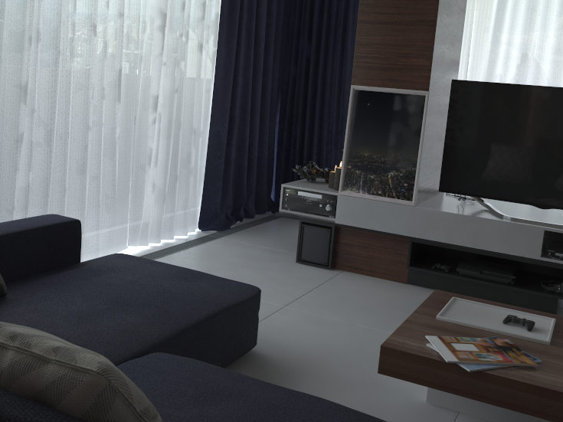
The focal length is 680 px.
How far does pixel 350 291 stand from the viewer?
13.3ft

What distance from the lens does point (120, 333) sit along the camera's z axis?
7.43 ft

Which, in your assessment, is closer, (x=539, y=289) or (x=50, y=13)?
(x=50, y=13)

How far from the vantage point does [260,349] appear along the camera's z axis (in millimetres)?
3068

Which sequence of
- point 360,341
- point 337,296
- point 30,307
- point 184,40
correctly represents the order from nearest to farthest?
point 30,307 < point 360,341 < point 337,296 < point 184,40

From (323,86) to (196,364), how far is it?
4093mm

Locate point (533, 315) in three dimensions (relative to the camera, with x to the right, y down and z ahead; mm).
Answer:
(1008, 418, 2765)

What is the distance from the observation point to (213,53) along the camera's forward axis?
4.94 meters

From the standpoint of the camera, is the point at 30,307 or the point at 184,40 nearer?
the point at 30,307

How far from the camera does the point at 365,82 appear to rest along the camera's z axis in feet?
13.9

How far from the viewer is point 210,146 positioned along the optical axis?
201 inches

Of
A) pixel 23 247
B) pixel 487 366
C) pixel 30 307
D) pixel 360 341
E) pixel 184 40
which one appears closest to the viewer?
pixel 487 366

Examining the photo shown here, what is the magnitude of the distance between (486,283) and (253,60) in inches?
101

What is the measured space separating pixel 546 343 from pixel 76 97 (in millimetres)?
2718

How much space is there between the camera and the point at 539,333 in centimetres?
257

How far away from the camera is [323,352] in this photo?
310 centimetres

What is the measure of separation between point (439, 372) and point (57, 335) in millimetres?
1233

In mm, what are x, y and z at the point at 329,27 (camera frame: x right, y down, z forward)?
(418, -1592, 5791)

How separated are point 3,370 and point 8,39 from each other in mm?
2513

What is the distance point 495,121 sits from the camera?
4073 mm

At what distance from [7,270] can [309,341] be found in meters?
1.38

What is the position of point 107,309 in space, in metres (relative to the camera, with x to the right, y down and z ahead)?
(-0.63, 0.35, 2.45)

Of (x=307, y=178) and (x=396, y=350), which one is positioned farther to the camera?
(x=307, y=178)
